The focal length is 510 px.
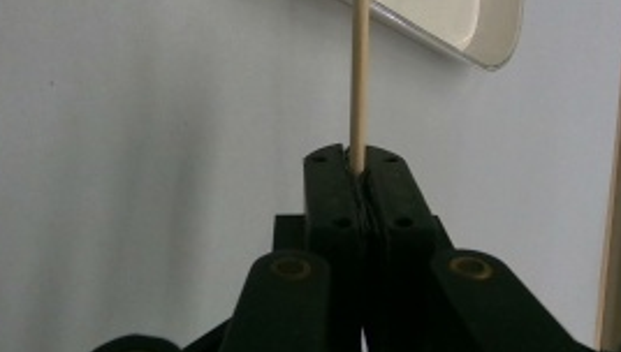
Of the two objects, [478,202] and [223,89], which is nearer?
[223,89]

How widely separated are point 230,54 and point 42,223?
0.204 ft

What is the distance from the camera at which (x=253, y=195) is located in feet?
0.471

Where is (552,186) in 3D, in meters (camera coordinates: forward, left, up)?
(0.300, -0.144, -0.006)

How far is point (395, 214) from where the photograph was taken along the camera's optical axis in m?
0.078

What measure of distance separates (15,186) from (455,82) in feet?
0.569

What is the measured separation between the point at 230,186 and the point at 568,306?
0.288m

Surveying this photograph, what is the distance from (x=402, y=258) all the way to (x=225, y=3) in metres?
0.089

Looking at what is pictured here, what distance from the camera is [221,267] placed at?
0.138 metres

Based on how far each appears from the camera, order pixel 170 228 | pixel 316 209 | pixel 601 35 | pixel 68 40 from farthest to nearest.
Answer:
pixel 601 35, pixel 170 228, pixel 68 40, pixel 316 209

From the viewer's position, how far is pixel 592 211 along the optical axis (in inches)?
13.97

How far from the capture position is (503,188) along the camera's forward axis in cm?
25.5

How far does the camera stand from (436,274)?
0.068 m

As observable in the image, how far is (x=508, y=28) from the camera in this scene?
0.214 m

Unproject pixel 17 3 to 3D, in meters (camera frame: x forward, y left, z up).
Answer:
(0.098, 0.058, 0.034)

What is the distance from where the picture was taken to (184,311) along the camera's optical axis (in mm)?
130

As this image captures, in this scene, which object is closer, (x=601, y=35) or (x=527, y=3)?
(x=527, y=3)
